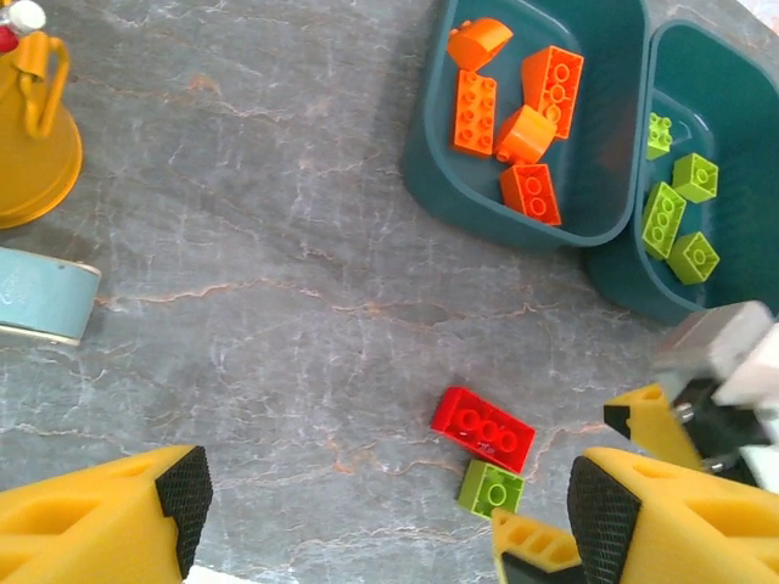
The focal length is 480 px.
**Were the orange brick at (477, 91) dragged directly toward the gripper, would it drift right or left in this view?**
left

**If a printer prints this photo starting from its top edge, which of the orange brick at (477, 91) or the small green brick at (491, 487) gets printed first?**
the orange brick

